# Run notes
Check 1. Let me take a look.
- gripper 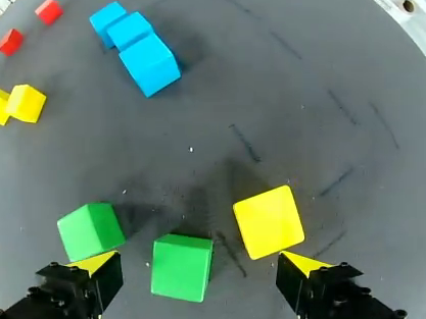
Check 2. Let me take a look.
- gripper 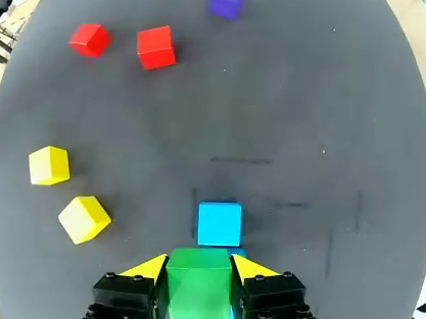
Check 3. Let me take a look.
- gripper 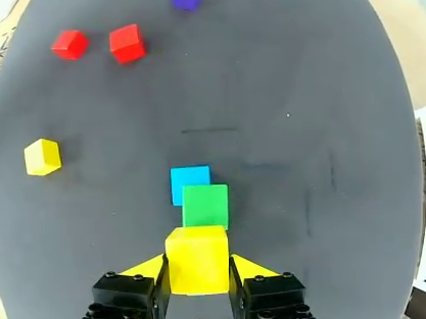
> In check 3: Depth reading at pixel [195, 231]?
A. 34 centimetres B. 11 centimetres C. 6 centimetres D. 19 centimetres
B.
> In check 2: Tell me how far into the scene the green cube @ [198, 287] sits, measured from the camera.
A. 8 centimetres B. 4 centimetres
A.
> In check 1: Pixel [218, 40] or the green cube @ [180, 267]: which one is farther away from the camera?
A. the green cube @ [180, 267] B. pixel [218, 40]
B.
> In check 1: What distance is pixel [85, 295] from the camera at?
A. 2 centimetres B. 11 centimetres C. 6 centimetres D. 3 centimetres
C.
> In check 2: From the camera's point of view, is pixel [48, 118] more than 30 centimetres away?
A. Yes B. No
B.
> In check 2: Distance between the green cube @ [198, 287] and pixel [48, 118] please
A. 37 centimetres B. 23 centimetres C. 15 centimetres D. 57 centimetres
B.
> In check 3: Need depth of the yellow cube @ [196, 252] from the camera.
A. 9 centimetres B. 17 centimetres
A.
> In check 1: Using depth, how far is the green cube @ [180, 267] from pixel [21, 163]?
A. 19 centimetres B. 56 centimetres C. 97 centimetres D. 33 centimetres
A.
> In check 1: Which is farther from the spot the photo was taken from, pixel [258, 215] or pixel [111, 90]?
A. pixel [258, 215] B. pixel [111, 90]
B.
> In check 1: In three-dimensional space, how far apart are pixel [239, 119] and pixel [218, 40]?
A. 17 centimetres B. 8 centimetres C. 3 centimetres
B.
